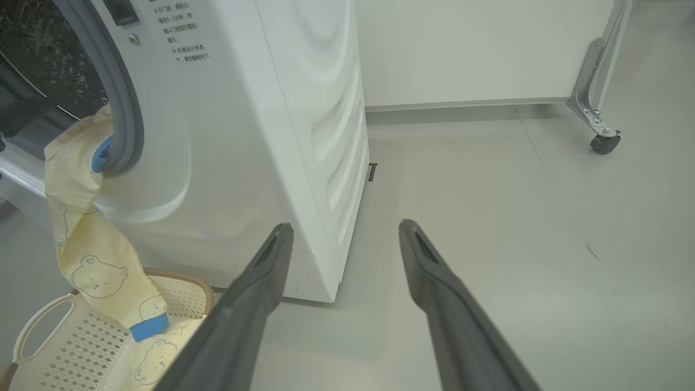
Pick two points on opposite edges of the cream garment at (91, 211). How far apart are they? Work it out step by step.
Physical size ≈ 31.5 cm
Edge pixels: (68, 129), (123, 325)
Size in pixels = √((123 − 68)² + (325 − 129)²) = 204 px
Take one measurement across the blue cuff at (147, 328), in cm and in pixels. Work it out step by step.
Physical size ≈ 6.0 cm
Edge pixels: (132, 334), (168, 320)
Size in pixels = √((168 − 132)² + (334 − 320)²) = 39 px
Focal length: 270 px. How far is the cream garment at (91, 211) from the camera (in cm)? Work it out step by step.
Distance = focal length × physical size ÷ size in pixels = 270 × 31.5 ÷ 204 = 41.7 cm
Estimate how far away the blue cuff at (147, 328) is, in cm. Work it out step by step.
Distance = focal length × physical size ÷ size in pixels = 270 × 6.0 ÷ 39 = 41.5 cm
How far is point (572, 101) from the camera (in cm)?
71.8
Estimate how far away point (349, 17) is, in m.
0.467
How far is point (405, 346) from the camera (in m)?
0.418
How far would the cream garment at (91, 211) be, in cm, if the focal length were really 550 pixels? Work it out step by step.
Distance = focal length × physical size ÷ size in pixels = 550 × 31.5 ÷ 204 = 84.9 cm
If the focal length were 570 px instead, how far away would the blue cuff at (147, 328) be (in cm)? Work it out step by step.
Distance = focal length × physical size ÷ size in pixels = 570 × 6.0 ÷ 39 = 87.7 cm
